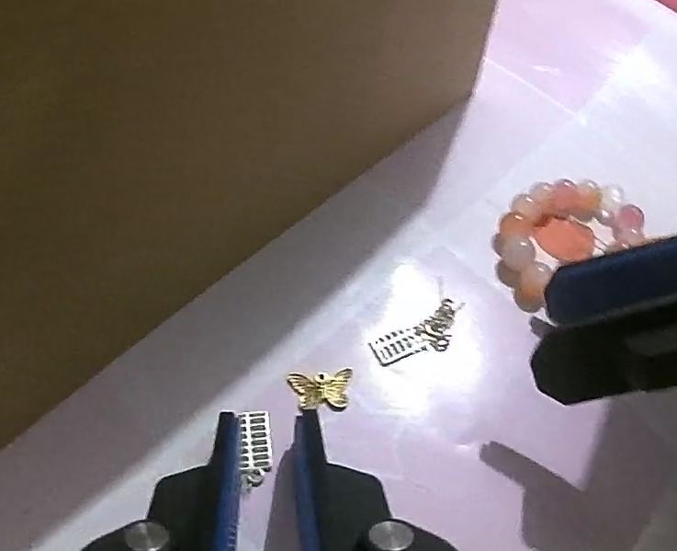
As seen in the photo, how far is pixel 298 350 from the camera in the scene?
0.464ft

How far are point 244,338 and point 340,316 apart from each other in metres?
0.026

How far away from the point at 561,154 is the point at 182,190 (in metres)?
0.144

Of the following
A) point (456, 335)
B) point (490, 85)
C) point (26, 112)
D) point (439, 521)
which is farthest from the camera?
point (490, 85)

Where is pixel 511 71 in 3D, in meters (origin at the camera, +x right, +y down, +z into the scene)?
(0.076, -0.087, 0.223)

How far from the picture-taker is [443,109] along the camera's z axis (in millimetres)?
197

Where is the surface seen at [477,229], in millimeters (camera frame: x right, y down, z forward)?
(43, -14, 170)

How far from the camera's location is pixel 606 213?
178 millimetres

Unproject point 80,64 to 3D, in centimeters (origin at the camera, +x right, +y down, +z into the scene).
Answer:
(-3.7, -3.2, 7.3)

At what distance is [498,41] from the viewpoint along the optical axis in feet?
0.770

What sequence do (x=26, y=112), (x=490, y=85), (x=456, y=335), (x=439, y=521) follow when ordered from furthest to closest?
(x=490, y=85)
(x=456, y=335)
(x=439, y=521)
(x=26, y=112)

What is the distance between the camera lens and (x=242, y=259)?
154 millimetres

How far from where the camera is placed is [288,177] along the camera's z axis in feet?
0.472

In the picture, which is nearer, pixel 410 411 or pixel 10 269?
pixel 10 269

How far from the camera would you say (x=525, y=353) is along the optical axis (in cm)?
14.6

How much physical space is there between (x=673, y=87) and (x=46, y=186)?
259 mm

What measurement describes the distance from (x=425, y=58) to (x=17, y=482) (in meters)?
0.161

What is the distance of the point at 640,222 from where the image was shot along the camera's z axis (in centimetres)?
17.2

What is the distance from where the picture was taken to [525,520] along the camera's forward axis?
0.392ft

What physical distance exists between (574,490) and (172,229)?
0.375 ft

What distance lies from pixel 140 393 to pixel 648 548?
0.136 metres

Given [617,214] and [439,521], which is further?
[617,214]

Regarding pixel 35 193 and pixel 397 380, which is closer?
pixel 35 193
